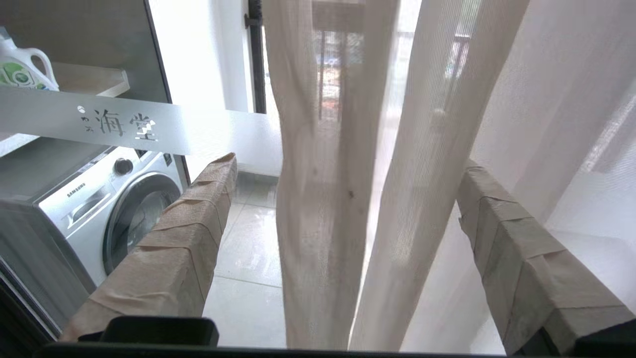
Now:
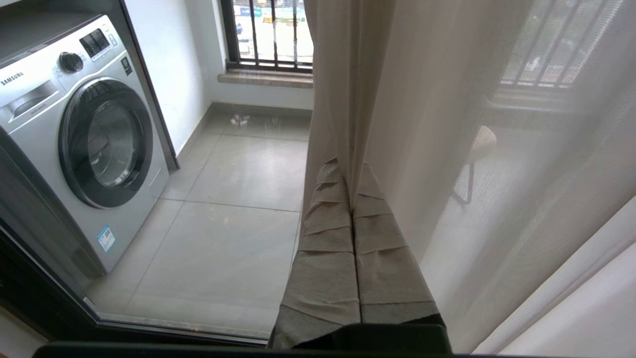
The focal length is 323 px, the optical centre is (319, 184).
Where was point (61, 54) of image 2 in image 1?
[117, 161]
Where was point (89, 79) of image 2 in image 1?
[136, 177]
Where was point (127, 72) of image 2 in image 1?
[167, 163]
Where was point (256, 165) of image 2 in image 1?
[275, 239]
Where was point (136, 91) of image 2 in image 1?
[173, 179]
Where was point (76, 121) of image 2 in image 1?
[120, 217]
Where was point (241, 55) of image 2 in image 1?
[269, 131]
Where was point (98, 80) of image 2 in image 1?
[144, 177]
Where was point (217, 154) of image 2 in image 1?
[240, 225]
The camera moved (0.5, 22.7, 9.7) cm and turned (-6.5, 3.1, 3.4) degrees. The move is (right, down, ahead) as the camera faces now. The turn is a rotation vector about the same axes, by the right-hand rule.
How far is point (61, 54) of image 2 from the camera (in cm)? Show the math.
Match in image 1: (117, 161)
Lens distortion: small
Without the rotation = (117, 161) rotated by (6.5, -3.1, -3.4) degrees = (87, 135)
Disparity in y = 135 - 54 = 81 px
Pixels from centre = 135 - 184 = -49 px
Depth = (focal length × move down - pixels from centre × move ahead) / disparity = (323 × 22.7 - (-49) × 9.7) / 81 = (7332.1 - (-475.3)) / 81 = 7807.4 / 81 = 96.4 cm
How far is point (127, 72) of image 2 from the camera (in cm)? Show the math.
Match in image 1: (167, 163)
Lens distortion: small
Without the rotation = (167, 163) rotated by (6.5, -3.1, -3.4) degrees = (141, 135)
Disparity in y = 135 - 72 = 63 px
Pixels from centre = 135 - 184 = -49 px
Depth = (focal length × move down - pixels from centre × move ahead) / disparity = (323 × 22.7 - (-49) × 9.7) / 63 = (7332.1 - (-475.3)) / 63 = 7807.4 / 63 = 123.9 cm
